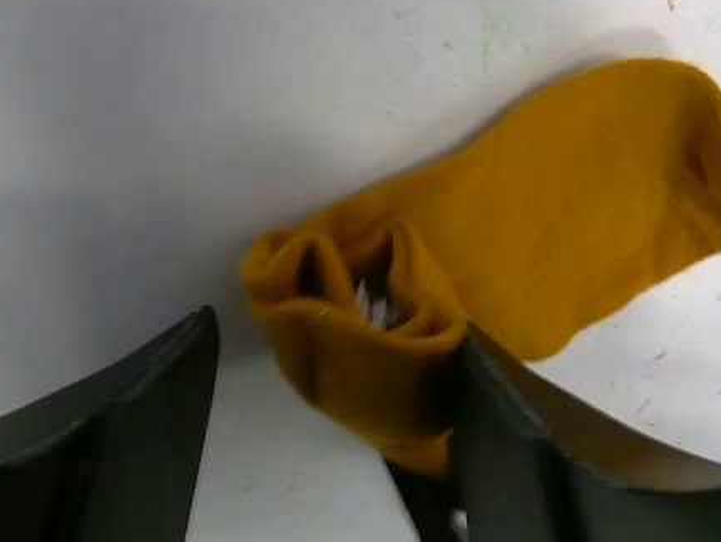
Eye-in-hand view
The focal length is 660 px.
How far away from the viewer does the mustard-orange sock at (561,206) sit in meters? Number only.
0.185

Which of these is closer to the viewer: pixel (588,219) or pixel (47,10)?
pixel (47,10)

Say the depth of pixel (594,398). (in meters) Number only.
0.264

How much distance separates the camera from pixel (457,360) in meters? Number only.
0.135

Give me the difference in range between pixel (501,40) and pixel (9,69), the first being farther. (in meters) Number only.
0.048

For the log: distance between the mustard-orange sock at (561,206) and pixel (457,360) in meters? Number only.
0.072

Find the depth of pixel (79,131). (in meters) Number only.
0.123

